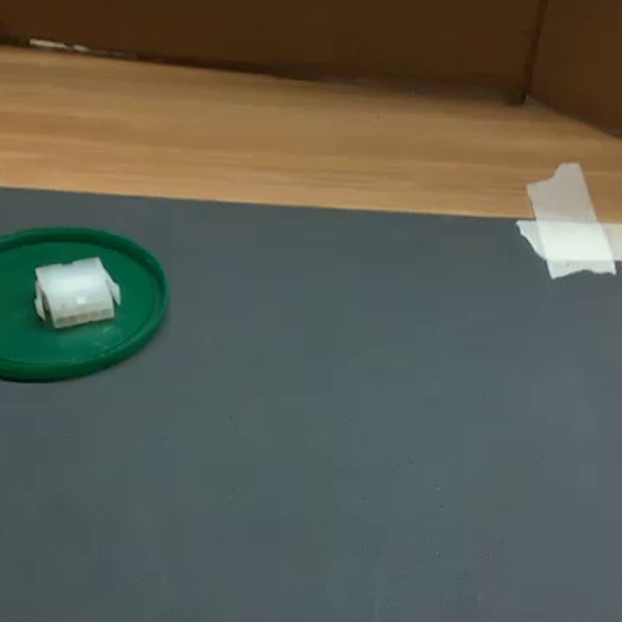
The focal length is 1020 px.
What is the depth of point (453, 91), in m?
0.572
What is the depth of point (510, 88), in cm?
56.7
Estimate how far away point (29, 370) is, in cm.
37.1
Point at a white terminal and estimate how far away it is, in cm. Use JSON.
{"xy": [76, 291], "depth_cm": 38.8}
